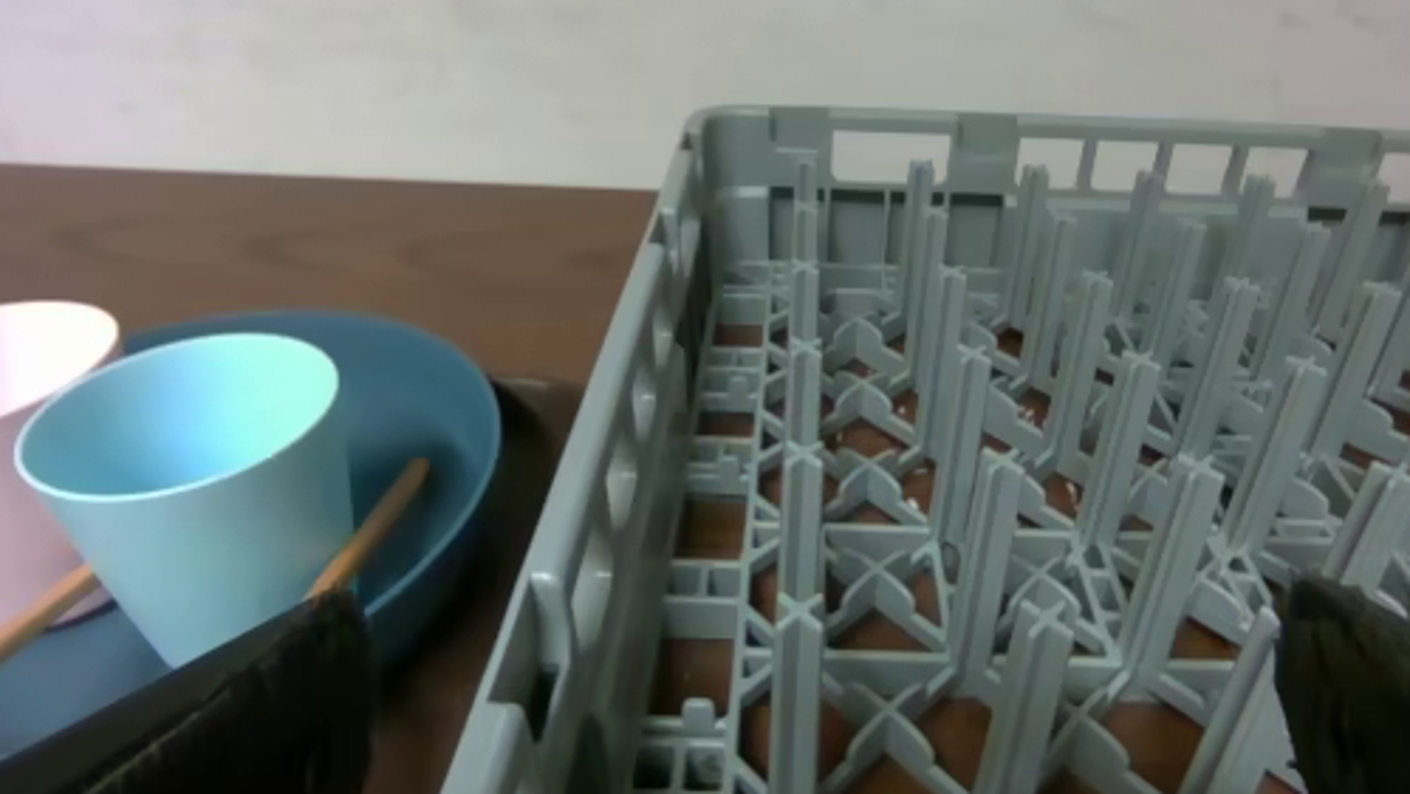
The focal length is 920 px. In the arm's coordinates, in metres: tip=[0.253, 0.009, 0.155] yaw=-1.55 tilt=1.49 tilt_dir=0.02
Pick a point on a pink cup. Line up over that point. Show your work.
Pink cup: at (1, 351)
Spot straight below the gripper: below the image
Gap right in the image ~ -0.258 m
Gap up in the image ~ 0.185 m
Image right, in the arm's axes = (cos(yaw), sin(yaw)) = (cos(-1.55), sin(-1.55)) = (0.021, -1.000)
Image up, in the arm's axes = (-sin(yaw), cos(yaw)) = (1.000, 0.021)
Move = gap right * image right + gap up * image up = -0.258 * (0.021, -1.000) + 0.185 * (1.000, 0.021) = (0.180, 0.262) m
New position = tip + move = (0.253, 0.009) + (0.180, 0.262) = (0.433, 0.271) m
Distance to move = sqrt(0.180**2 + 0.262**2) = 0.318 m
Lined up to begin with (within 0.02 m)? 0.318 >= 0.02, so no
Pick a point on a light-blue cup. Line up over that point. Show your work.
Light-blue cup: at (182, 461)
Spot straight below the gripper: below the image
Gap right in the image ~ -0.192 m
Gap up in the image ~ 0.159 m
Image right, in the arm's axes = (cos(yaw), sin(yaw)) = (cos(-1.55), sin(-1.55)) = (0.021, -1.000)
Image up, in the arm's axes = (-sin(yaw), cos(yaw)) = (1.000, 0.021)
Move = gap right * image right + gap up * image up = -0.192 * (0.021, -1.000) + 0.159 * (1.000, 0.021) = (0.155, 0.195) m
New position = tip + move = (0.253, 0.009) + (0.155, 0.195) = (0.408, 0.204) m
Distance to move = sqrt(0.155**2 + 0.195**2) = 0.249 m
Lined up to begin with (within 0.02 m)? 0.249 >= 0.02, so no
